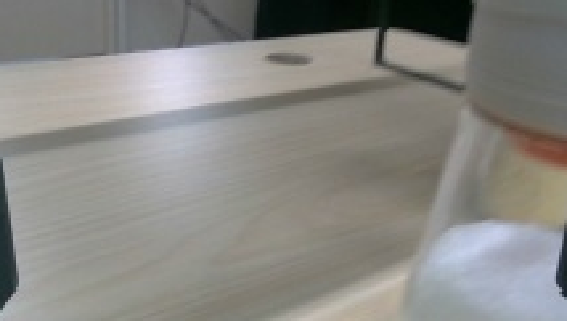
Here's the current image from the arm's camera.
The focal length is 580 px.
camera depth of the surface at x=361, y=181: 13.2 inches
line length the surface at x=253, y=133 to the surface at x=552, y=221: 10.0 inches
farther object (the surface at x=253, y=133 | the surface at x=372, y=208): the surface at x=253, y=133
distance from the surface at x=361, y=181 to the surface at x=372, y=208: 1.2 inches
the surface at x=382, y=128 distance from viewpoint: 16.5 inches
camera depth of the surface at x=552, y=221: 5.8 inches
camera-nearest of the surface at x=319, y=59 and the surface at x=120, y=9: the surface at x=319, y=59
the surface at x=120, y=9 / the surface at x=382, y=128 distance: 58.2 inches
